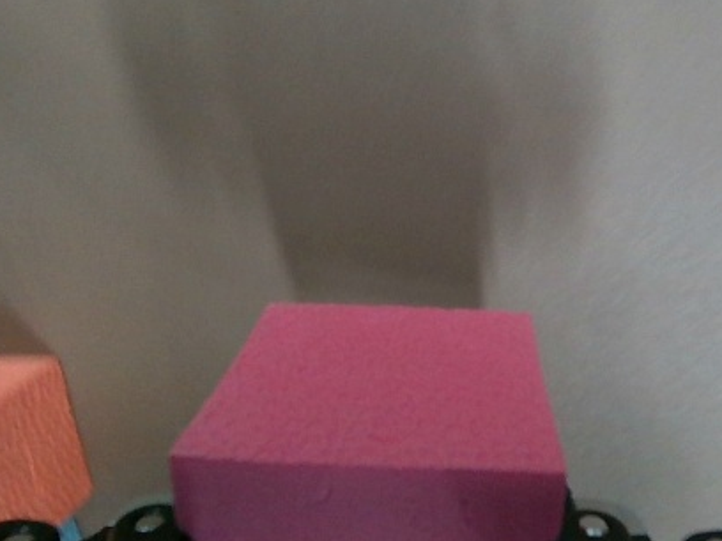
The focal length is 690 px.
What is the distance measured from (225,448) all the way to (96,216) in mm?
165

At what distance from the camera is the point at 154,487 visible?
0.285 metres

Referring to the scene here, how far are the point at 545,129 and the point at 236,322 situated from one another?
0.413 feet

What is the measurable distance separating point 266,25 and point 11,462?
0.172m

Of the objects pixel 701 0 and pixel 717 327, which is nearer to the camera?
pixel 701 0

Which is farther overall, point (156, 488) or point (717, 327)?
point (156, 488)

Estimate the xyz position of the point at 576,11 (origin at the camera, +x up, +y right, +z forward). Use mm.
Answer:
(74, 61, 186)

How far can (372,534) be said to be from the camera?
105 millimetres

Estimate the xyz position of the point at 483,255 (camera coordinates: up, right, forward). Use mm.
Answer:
(5, 40, 218)

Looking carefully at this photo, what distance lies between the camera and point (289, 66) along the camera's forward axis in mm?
213

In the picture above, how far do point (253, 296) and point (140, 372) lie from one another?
0.190 ft

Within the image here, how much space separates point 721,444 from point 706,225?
7.6cm

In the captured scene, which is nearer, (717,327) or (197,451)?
(197,451)

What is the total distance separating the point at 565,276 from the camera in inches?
8.40

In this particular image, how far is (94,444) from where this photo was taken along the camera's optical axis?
285mm

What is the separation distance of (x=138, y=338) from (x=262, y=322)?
13.1 cm

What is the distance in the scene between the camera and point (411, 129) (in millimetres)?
210

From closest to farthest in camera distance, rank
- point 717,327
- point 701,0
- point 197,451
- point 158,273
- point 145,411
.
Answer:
point 197,451 → point 701,0 → point 717,327 → point 158,273 → point 145,411

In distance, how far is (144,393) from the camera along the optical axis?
270 millimetres

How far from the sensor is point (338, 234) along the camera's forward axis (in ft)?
0.748

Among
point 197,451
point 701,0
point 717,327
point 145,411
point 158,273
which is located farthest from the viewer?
point 145,411

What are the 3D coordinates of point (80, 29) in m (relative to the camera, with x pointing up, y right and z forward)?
(0.078, -0.090, 0.226)

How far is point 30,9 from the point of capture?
22.9cm
